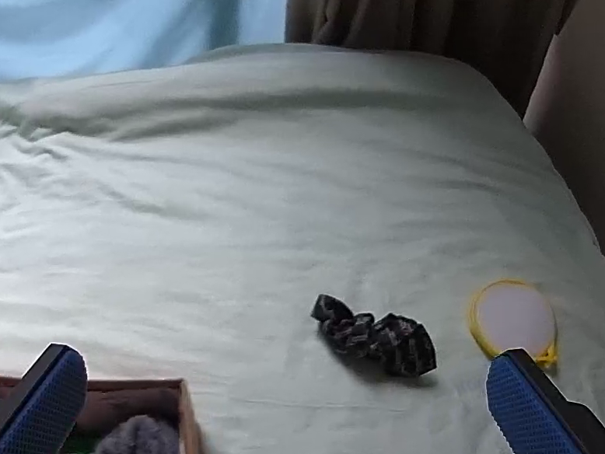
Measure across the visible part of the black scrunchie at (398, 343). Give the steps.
Physical size ≈ 13.0 cm
Opposite edges: (314, 318), (435, 358)
Size in pixels = √((435 - 314)² + (358 - 318)²) = 127 px
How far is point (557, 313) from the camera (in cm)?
50.4
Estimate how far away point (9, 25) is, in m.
0.790
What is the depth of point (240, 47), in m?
0.811
